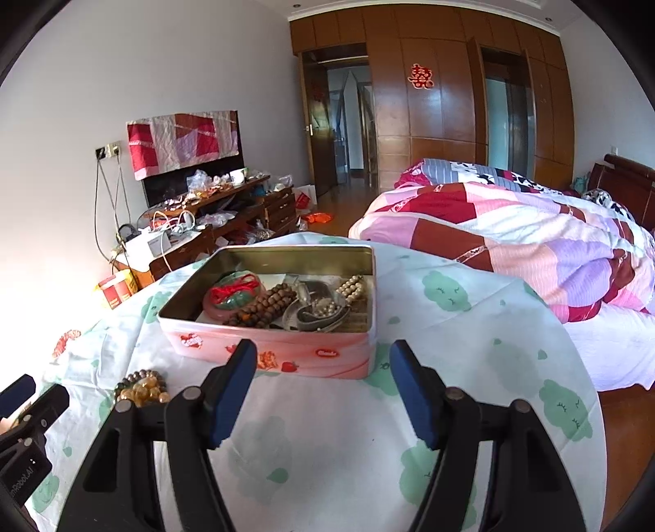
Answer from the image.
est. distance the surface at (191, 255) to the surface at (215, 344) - 115.0 cm
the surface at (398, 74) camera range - 204.3 cm
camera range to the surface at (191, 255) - 117.7 cm
